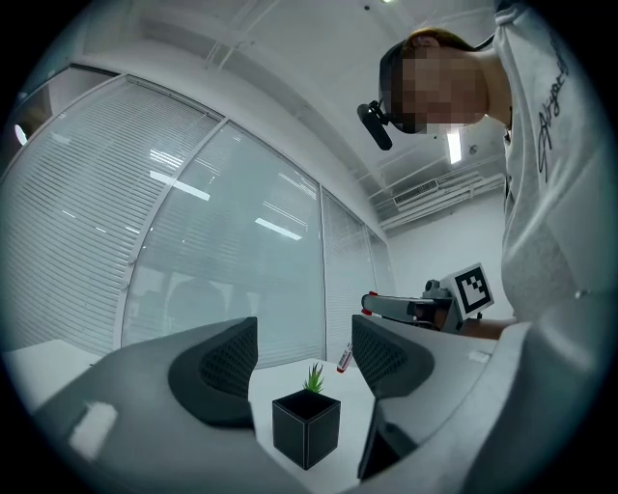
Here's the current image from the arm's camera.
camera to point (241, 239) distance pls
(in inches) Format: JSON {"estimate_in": 28.1}
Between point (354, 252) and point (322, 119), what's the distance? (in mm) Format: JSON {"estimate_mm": 2004}
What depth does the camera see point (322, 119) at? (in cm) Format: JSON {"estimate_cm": 176.0}
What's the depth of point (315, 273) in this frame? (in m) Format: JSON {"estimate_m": 1.033}
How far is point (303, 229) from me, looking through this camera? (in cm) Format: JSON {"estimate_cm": 109.4}
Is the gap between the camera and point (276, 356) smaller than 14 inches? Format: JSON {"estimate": false}
